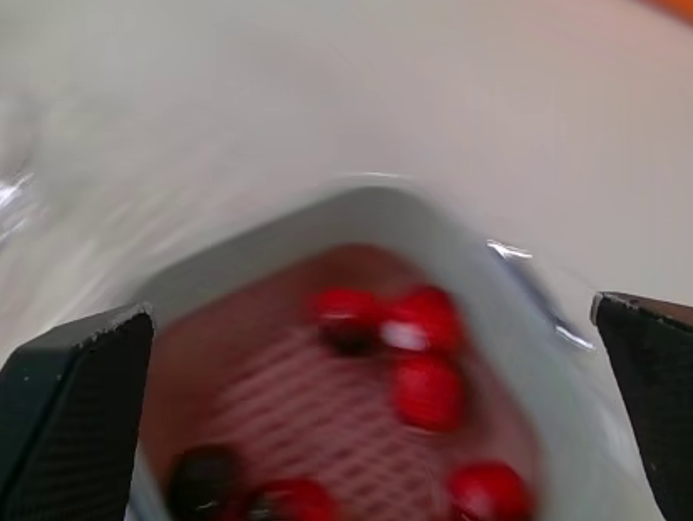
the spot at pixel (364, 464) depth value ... 0.25 m
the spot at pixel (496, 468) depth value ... 0.23 m
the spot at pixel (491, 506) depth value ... 0.22 m
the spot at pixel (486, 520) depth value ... 0.22 m
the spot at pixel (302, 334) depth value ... 0.27 m
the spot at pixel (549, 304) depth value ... 0.23 m
